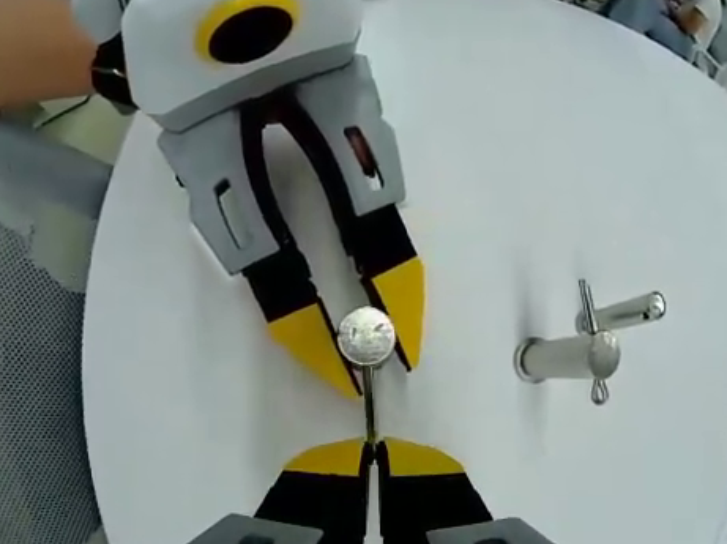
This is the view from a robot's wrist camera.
(1) Which one is closer to the lens, the surface at (595,492) or the held steel pin @ (366,336), in this image?
Solution: The held steel pin @ (366,336)
(2) Which would the camera see as farther away: the surface at (298,32) or the surface at (469,262)?
Solution: The surface at (469,262)
(3) How far does the surface at (298,32) sit from the held steel pin @ (366,336)? Round it.
Solution: Approximately 10 cm
